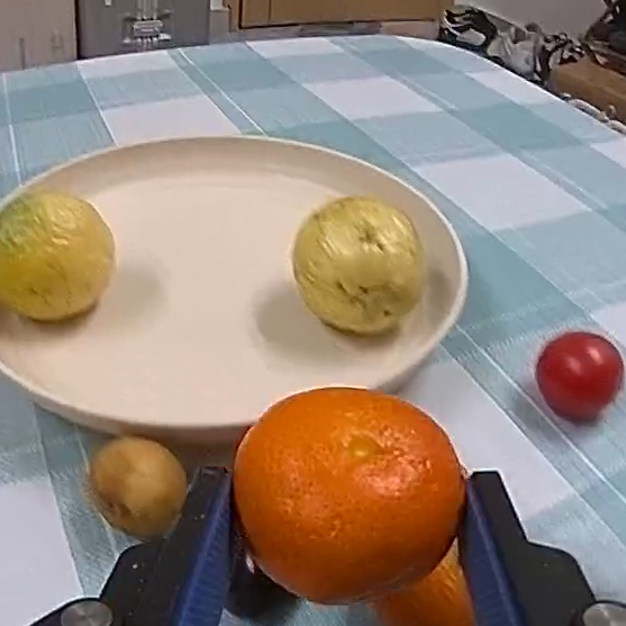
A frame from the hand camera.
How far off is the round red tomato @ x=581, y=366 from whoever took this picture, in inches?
10.2 in

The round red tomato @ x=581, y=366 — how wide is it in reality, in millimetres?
35 mm

